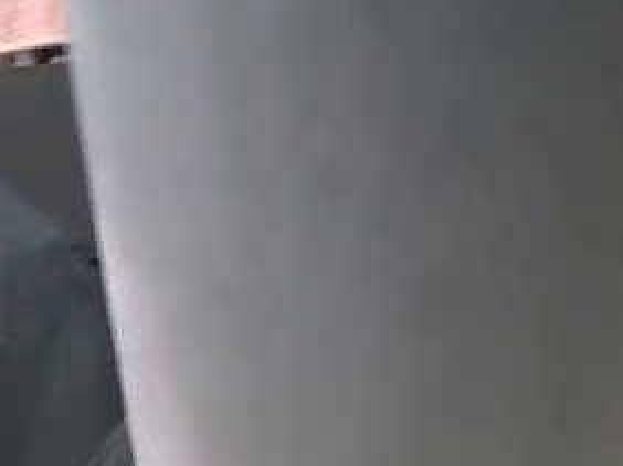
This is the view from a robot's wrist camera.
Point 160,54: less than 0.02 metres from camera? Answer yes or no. No.
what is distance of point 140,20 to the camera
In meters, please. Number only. 0.044
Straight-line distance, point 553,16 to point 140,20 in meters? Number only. 0.019
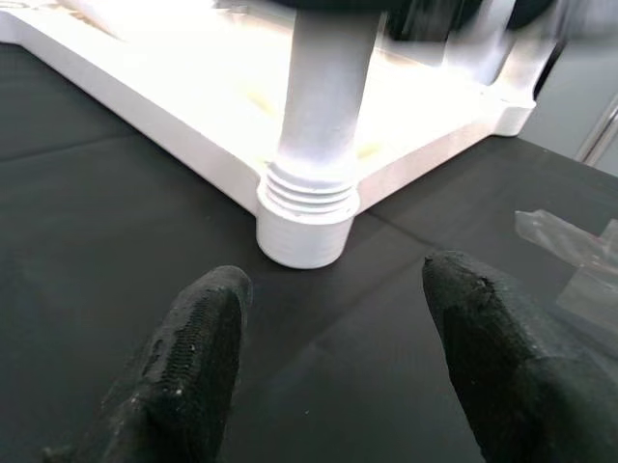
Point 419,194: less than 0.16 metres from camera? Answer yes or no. No.
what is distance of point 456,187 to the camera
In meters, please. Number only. 0.349
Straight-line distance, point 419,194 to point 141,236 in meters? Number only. 0.214
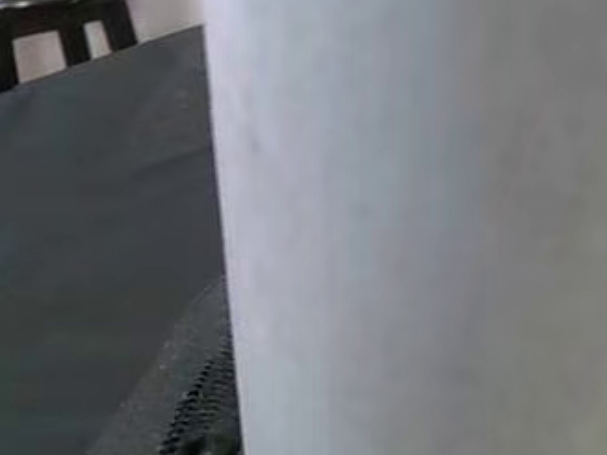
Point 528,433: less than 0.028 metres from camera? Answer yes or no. No.
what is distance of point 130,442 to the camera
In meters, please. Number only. 0.067
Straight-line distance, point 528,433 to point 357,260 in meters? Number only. 0.018
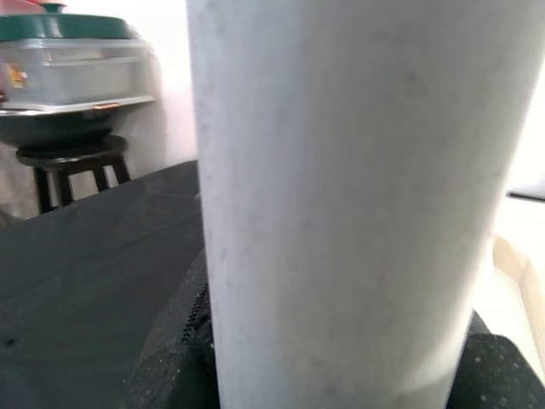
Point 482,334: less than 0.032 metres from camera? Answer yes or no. No.
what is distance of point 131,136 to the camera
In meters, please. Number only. 0.973
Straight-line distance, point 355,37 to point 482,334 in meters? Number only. 0.059
